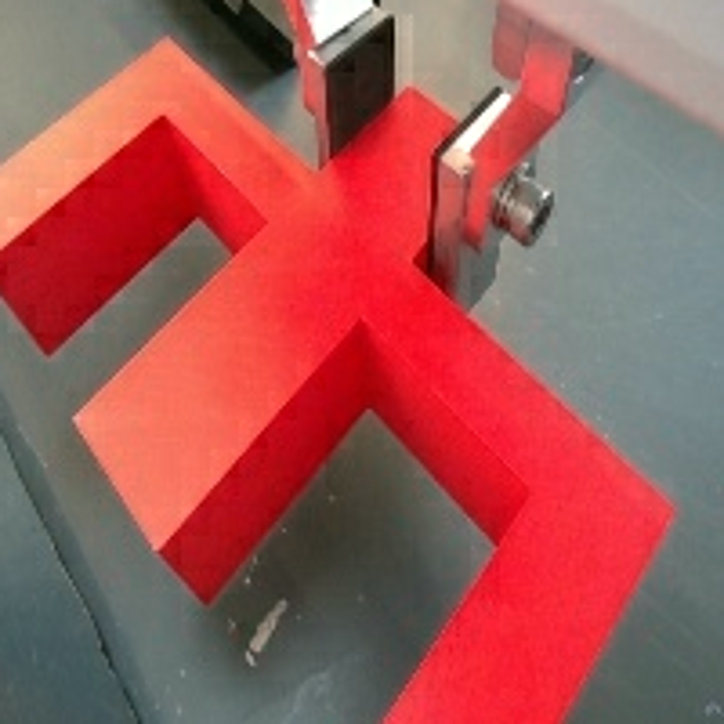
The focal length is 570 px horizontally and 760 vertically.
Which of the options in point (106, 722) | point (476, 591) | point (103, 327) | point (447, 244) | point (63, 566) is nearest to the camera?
point (476, 591)

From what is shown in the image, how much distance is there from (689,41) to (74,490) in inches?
7.79

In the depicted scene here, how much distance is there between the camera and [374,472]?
194mm

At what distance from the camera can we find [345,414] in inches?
5.55

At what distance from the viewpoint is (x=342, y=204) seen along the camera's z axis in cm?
14.0

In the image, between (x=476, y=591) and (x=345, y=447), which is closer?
(x=476, y=591)

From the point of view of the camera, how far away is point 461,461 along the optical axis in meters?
0.124

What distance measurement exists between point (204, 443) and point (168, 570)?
8.1 centimetres

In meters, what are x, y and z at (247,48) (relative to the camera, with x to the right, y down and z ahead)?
(-0.059, -0.122, 0.292)

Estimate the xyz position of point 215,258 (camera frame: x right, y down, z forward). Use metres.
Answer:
(-0.061, -0.032, 0.235)

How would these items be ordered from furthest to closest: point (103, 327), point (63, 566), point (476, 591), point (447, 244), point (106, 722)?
1. point (103, 327)
2. point (63, 566)
3. point (106, 722)
4. point (447, 244)
5. point (476, 591)

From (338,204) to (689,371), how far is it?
0.149m

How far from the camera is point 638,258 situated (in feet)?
0.755

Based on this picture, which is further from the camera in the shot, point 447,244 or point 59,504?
point 59,504

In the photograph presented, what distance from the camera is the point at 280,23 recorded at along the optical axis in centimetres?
28.9

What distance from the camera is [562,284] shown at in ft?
0.741

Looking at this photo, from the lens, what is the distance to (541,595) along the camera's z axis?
3.91 inches

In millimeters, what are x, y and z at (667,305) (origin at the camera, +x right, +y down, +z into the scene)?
(121, -17, 220)

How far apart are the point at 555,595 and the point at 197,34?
11.15 inches

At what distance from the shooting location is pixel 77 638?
0.524 feet

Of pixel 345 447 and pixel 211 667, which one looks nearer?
pixel 211 667

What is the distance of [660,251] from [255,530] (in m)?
0.190

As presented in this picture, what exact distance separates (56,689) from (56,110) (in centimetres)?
21.2
